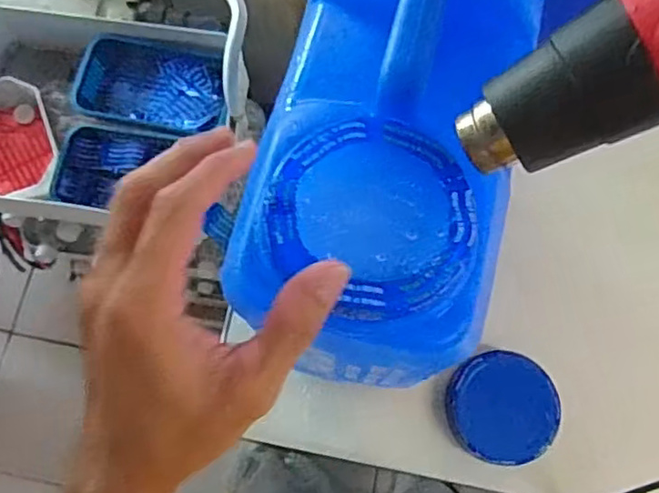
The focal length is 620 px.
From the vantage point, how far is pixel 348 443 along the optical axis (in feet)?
2.277

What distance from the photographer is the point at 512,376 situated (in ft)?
2.292

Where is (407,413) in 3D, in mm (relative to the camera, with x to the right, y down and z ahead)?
(87, 187, 703)

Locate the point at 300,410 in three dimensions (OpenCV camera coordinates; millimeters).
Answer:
(-31, 180, 692)

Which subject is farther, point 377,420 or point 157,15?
point 157,15

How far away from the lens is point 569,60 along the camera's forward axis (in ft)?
0.903

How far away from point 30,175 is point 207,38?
0.334 metres

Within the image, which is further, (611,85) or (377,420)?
(377,420)

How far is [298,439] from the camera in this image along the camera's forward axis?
2.250 ft

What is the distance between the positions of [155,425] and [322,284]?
8.8 cm

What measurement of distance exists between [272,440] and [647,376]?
48.0 centimetres

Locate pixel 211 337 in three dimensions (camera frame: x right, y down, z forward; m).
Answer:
(-0.048, 0.037, 0.257)

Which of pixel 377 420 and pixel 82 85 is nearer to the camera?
pixel 377 420

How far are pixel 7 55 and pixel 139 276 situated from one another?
90.2 cm

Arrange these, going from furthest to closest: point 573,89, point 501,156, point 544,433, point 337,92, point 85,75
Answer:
point 85,75, point 544,433, point 337,92, point 501,156, point 573,89

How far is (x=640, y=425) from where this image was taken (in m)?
0.789

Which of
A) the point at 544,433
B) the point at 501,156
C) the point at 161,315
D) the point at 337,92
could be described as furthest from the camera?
the point at 544,433

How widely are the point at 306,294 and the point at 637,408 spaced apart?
2.287 ft

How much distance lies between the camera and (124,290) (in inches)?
9.69

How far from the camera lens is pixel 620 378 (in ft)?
2.643

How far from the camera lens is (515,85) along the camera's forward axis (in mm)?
292

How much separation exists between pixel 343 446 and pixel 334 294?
47.7 centimetres

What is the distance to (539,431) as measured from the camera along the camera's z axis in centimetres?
68.7
